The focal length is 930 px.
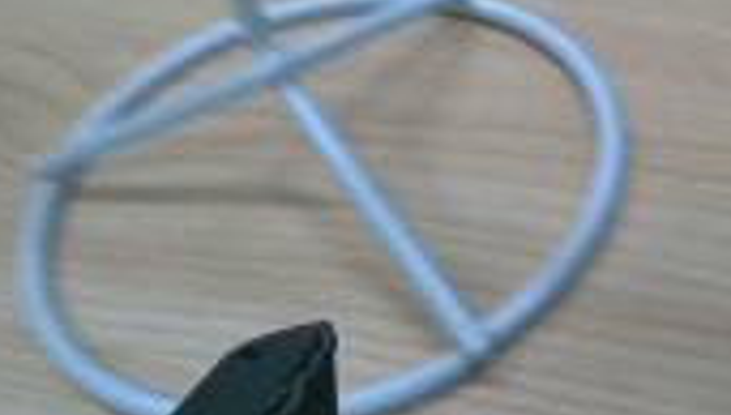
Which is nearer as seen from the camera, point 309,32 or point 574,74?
point 574,74

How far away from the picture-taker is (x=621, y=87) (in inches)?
8.51

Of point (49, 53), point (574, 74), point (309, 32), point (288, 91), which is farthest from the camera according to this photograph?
point (49, 53)

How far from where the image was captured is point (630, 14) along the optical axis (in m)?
0.235

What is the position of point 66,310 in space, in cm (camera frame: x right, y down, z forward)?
(-6.2, 2.3, 21.2)

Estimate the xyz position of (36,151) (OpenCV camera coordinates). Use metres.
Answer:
(-0.080, -0.013, 0.255)

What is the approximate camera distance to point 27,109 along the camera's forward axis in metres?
0.270

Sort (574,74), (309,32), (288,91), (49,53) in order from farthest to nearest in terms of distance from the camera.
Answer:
(49,53), (309,32), (574,74), (288,91)

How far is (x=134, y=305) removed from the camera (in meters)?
0.207

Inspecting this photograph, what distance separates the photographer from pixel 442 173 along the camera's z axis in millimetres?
211

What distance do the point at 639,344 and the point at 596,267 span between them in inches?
0.82

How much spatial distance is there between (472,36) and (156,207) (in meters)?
0.089

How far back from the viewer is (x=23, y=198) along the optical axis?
243 millimetres

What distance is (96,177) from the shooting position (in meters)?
0.241

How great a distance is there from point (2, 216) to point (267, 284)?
7.6 centimetres

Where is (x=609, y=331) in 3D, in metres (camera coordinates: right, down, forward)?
(0.046, 0.023, 0.169)

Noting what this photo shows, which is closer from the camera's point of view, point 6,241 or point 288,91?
point 288,91

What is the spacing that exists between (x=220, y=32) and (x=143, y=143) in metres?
0.041

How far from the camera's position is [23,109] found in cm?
27.0

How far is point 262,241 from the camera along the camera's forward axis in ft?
0.691
